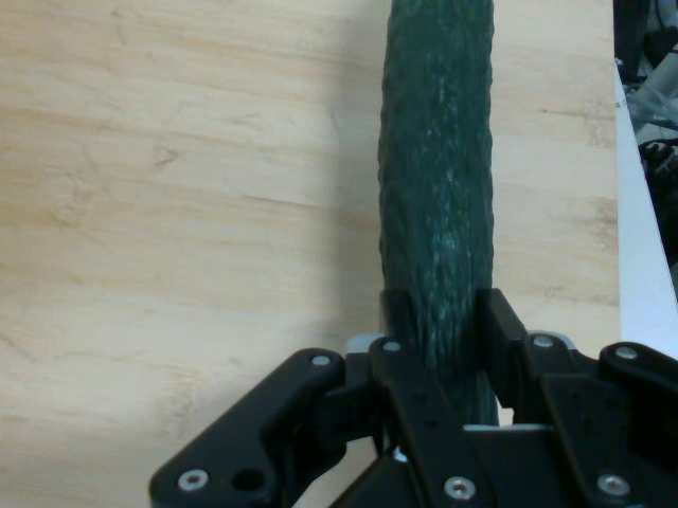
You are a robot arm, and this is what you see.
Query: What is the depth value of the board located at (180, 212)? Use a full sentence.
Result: From the lens, the board located at (180, 212) is about 10.3 in away.
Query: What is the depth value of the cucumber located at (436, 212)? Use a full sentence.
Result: From the lens, the cucumber located at (436, 212) is about 7.6 in away.
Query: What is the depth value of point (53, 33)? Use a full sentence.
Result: From the lens, point (53, 33) is about 11.3 in away.
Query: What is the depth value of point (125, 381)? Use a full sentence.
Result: From the lens, point (125, 381) is about 9.2 in away.
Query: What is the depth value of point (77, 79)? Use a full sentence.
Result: From the lens, point (77, 79) is about 11.0 in away.
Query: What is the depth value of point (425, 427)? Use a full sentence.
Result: From the lens, point (425, 427) is about 4.3 in away.
